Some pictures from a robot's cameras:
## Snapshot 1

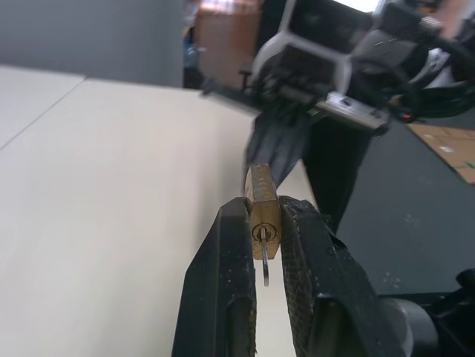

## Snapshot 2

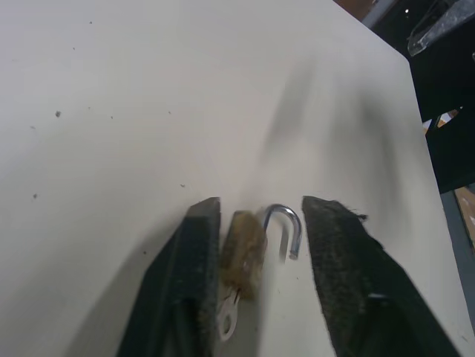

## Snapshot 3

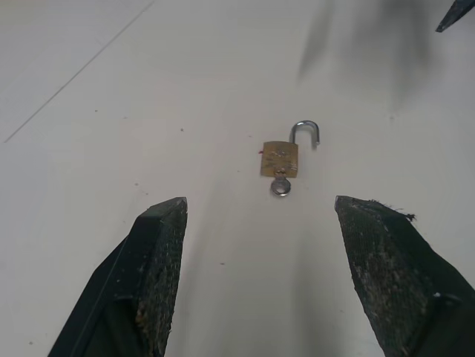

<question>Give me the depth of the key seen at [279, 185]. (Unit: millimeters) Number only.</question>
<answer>190</answer>
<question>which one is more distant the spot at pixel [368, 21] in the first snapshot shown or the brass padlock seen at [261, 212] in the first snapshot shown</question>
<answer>spot at pixel [368, 21] in the first snapshot shown</answer>
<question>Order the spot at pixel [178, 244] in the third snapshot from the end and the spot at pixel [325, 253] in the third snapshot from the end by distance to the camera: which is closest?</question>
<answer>spot at pixel [325, 253] in the third snapshot from the end</answer>
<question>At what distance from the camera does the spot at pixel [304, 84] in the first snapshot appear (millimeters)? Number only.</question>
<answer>178</answer>
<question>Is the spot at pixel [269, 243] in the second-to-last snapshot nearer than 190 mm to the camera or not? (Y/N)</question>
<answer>Y</answer>
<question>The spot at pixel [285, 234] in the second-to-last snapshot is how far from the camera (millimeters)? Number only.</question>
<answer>136</answer>
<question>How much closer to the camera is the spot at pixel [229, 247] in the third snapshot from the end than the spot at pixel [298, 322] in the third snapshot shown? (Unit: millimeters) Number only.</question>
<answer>68</answer>
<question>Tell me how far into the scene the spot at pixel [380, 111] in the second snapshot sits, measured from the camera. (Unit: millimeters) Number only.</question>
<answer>289</answer>
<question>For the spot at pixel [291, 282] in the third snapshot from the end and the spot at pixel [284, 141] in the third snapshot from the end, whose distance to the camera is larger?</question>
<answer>spot at pixel [284, 141] in the third snapshot from the end</answer>
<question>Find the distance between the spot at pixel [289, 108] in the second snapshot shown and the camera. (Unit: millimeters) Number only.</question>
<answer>206</answer>
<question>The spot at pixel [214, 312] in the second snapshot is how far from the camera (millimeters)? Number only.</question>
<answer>77</answer>
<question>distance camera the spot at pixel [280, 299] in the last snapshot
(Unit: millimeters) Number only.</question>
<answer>146</answer>
